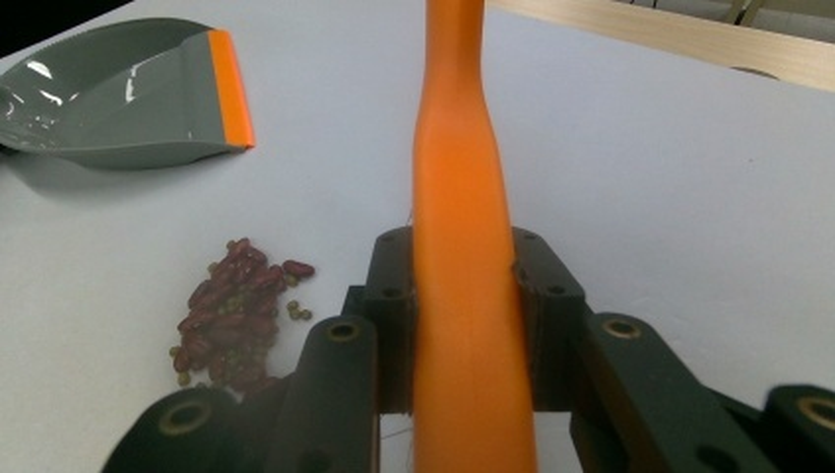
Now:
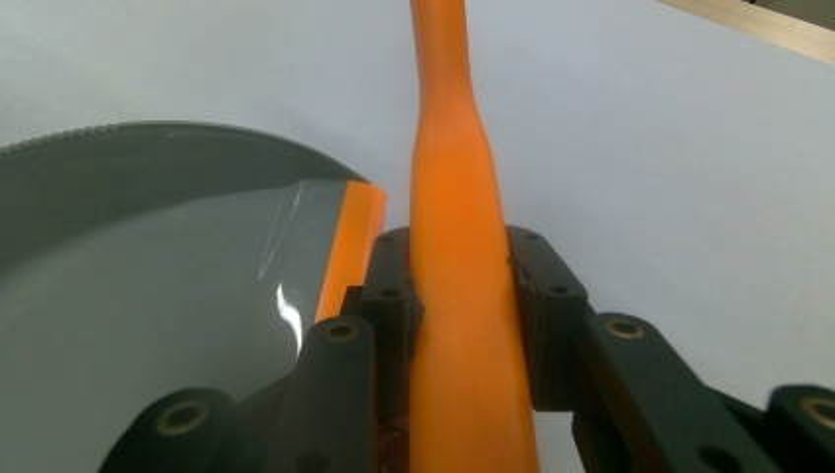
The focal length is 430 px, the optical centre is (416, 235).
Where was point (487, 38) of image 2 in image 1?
[368, 66]
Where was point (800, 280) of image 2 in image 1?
[561, 228]
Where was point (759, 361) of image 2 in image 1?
hidden
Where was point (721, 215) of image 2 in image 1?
[514, 183]
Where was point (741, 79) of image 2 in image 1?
[576, 73]
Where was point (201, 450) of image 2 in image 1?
on the gripper
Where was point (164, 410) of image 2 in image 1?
on the gripper
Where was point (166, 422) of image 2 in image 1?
on the gripper
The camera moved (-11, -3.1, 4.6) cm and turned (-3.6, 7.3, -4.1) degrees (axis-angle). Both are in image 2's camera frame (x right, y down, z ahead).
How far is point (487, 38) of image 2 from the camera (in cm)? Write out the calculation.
Match in image 1: (368, 66)
Lens distortion: small
With the camera's turn undone = (368, 66) rotated by (3.6, -7.3, 4.1) degrees = (323, 25)
Shift in x = 323 − 487 = -164 px
Pixels from centre = 323 − 416 = -93 px
Depth = (focal length × move right − pixels from centre × move ahead) ÷ shift = (430 × (-11) − (-93) × 4.6) ÷ (-164) = (-4730 − (-427.8)) ÷ (-164) = -4302.2 ÷ (-164) = 26.2 cm
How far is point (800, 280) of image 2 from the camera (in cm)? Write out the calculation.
Match in image 1: (561, 228)
Lens distortion: small
With the camera's turn undone = (561, 228) rotated by (3.6, -7.3, 4.1) degrees = (504, 210)
Shift in x = 504 − 800 = -296 px
Pixels from centre = 504 − 416 = 88 px
Depth = (focal length × move right − pixels from centre × move ahead) ÷ shift = (430 × (-11) − 88 × 4.6) ÷ (-296) = (-4730 − 404.8) ÷ (-296) = -5134.8 ÷ (-296) = 17.3 cm
